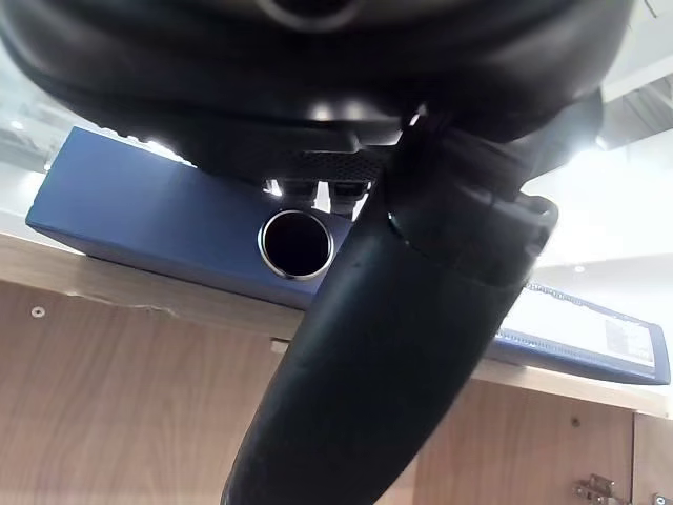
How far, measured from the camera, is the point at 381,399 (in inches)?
2.53

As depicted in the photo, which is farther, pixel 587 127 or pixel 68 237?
pixel 68 237

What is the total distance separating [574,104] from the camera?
2.03 inches

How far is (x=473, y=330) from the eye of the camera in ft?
0.197

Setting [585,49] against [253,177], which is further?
[253,177]

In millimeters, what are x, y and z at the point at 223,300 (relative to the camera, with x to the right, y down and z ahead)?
(-50, 13, 126)

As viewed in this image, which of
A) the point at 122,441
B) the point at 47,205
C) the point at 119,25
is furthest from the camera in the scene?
the point at 122,441

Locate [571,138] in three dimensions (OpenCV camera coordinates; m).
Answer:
(0.041, -0.024, 0.057)

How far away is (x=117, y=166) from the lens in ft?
0.306

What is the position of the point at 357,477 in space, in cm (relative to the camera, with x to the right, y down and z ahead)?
(0.2, 4.8, 7.2)

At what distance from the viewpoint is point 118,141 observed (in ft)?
0.314

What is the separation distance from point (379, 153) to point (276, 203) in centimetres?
4.7

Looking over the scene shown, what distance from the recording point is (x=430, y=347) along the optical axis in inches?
2.38

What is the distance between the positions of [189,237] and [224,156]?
0.102ft

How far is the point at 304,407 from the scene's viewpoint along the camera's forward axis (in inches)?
2.62

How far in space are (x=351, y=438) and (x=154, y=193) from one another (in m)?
0.087

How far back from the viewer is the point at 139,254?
0.090 metres

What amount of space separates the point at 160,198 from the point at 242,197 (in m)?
0.023

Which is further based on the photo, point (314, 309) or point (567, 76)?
point (314, 309)

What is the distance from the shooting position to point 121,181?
0.092m

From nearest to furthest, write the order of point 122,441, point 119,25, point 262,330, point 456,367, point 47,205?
point 119,25
point 456,367
point 47,205
point 262,330
point 122,441

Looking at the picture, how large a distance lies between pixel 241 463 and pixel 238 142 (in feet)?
0.250

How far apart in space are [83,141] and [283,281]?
0.233 ft
